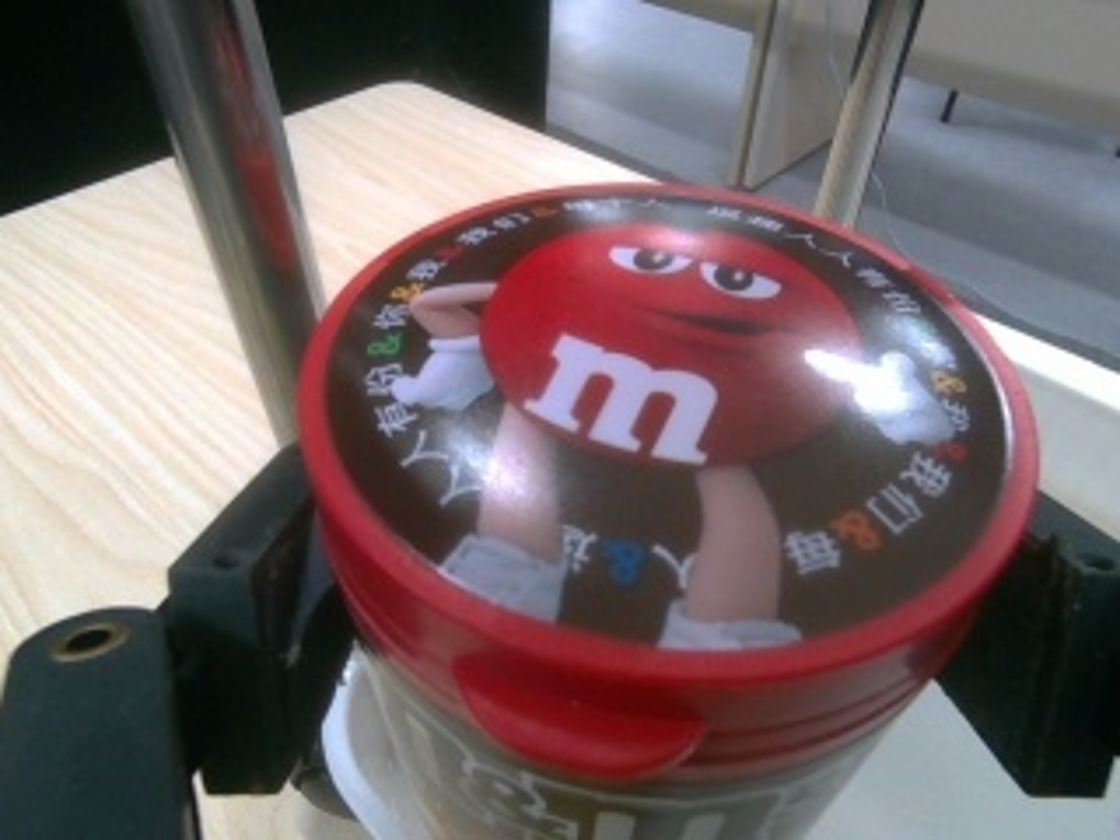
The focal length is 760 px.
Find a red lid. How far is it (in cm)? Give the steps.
Pixel: (666, 414)
Edges: (318, 501), (1034, 456)
Span in the image = sqrt((1034 - 318)^2 + (501 - 456)^2) = 717 px
Physical span ≈ 6.1 cm
Depth = focal length * physical span / span in the image = 760 * 6.1 / 717 = 6.5 cm
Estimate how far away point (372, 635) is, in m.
0.064
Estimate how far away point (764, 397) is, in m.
0.068
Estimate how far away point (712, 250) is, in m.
0.085
